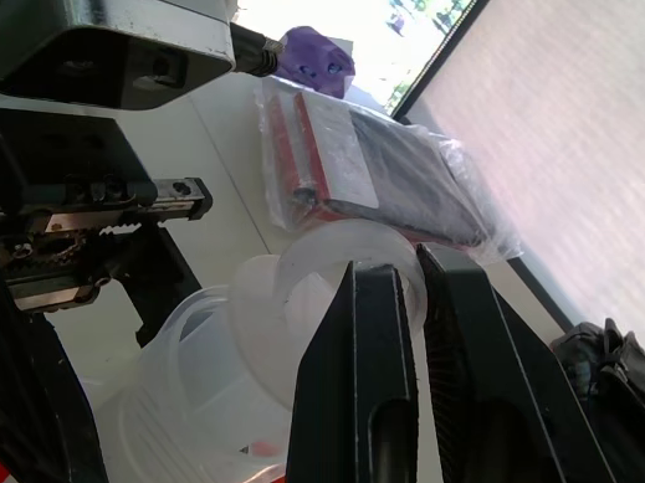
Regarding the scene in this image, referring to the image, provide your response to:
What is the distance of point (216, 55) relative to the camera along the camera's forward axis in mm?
104

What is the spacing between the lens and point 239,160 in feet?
1.707

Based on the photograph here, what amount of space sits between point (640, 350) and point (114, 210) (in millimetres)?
538

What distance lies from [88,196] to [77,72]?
0.123 feet

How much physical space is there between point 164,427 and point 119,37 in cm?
8.9

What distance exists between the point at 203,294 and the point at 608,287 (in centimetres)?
72.3

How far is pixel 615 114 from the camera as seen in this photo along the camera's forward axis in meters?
0.665

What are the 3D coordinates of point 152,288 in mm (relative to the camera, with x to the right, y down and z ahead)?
(-55, 15, 161)

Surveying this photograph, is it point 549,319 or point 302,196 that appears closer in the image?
point 302,196

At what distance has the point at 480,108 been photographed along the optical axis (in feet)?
2.648

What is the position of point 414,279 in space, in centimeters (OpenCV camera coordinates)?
(1.7, 0.7, 9.0)

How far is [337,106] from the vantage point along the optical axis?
496mm

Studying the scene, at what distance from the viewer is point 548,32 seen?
725 mm

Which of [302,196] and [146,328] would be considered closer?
[146,328]

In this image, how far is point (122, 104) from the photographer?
0.117 metres

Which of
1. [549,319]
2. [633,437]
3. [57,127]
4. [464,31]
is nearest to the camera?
[57,127]

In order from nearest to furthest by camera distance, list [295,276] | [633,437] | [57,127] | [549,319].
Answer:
[295,276] < [57,127] < [633,437] < [549,319]

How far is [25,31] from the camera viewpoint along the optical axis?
0.294 feet

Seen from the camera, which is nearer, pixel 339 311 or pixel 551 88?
pixel 339 311

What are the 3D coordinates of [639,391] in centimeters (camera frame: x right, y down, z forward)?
(28.9, 13.8, 42.6)

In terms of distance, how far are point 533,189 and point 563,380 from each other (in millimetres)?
770

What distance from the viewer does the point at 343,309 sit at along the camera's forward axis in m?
0.075

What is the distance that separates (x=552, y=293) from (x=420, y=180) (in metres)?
0.380
